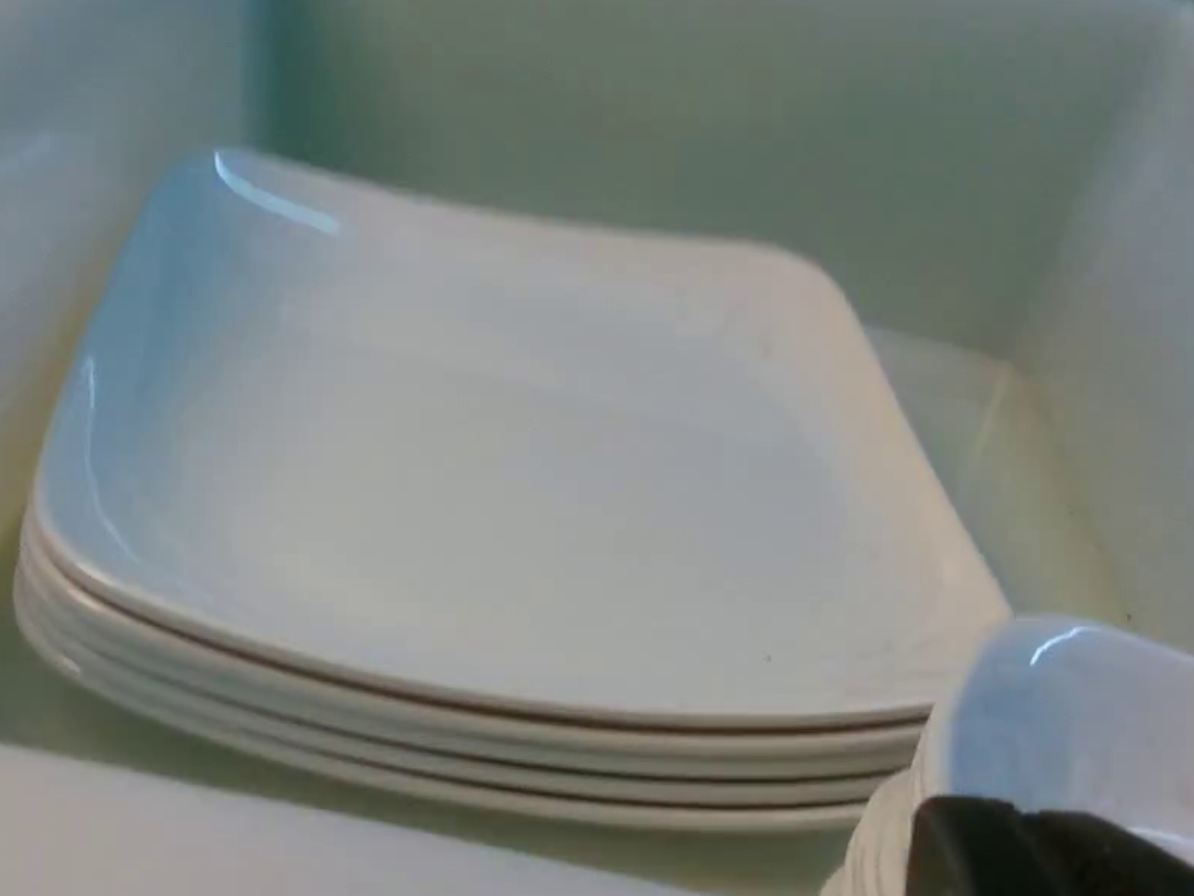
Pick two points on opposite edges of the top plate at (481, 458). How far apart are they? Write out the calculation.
Actual size ≈ 24.0 cm
Opposite edges: (70, 377), (969, 540)
Size in pixels = √((969 − 70)² + (540 − 377)²) = 914 px
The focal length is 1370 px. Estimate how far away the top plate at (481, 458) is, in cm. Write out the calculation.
Depth = focal length × actual size ÷ size in pixels = 1370 × 24.0 ÷ 914 = 36.0 cm
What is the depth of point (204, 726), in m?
0.290
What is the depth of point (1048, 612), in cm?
44.5
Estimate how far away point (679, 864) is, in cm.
31.5
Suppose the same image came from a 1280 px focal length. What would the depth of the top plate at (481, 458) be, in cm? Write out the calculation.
Depth = focal length × actual size ÷ size in pixels = 1280 × 24.0 ÷ 914 = 33.6 cm
